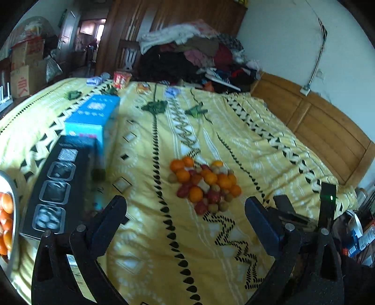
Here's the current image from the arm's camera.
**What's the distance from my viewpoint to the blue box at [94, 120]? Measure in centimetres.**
about 21.2 centimetres

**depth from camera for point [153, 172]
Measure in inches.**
about 14.4 inches

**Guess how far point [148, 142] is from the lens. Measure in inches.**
about 17.5 inches

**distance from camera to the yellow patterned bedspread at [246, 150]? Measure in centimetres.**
about 63.3 centimetres

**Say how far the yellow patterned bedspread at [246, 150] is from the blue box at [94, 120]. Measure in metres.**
about 0.612 metres

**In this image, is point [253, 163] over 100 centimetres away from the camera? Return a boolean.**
false

